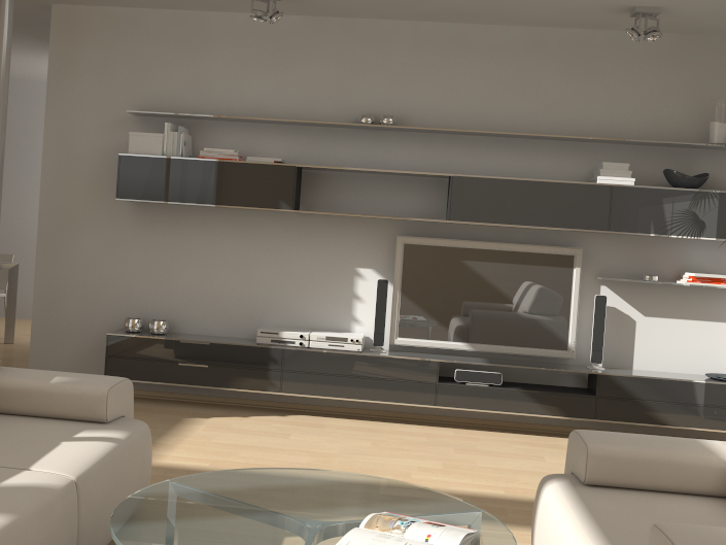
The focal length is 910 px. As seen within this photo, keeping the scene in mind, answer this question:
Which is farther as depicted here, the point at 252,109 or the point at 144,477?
the point at 252,109

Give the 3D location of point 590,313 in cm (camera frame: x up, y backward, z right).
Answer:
(-27, -618, 152)

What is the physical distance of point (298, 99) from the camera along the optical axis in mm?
6216

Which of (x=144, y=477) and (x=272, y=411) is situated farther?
(x=272, y=411)

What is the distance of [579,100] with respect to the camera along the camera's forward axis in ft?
20.1

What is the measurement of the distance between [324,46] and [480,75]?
1074mm

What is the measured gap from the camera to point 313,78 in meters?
6.21

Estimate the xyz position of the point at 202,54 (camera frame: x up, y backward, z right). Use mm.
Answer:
(1512, -6236, -1112)

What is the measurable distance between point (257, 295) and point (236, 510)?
3540mm

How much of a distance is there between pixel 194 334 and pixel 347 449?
1617 mm

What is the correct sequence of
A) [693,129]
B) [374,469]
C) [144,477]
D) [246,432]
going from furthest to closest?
[693,129] > [246,432] > [374,469] > [144,477]

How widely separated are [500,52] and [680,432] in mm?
2794

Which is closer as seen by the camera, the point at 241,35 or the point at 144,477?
the point at 144,477

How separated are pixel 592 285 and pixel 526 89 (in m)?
1.39

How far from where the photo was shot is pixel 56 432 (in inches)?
133

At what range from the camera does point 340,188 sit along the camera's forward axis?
6.23 metres

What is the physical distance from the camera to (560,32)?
20.1ft

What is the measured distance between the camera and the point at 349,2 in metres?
5.76

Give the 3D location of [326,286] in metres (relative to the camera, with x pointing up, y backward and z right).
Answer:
(-0.10, -6.26, -0.25)

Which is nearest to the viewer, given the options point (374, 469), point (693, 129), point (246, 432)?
point (374, 469)

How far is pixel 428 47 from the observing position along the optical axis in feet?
20.2

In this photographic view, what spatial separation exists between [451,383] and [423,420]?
0.43 metres

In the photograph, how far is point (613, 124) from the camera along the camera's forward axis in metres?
6.12
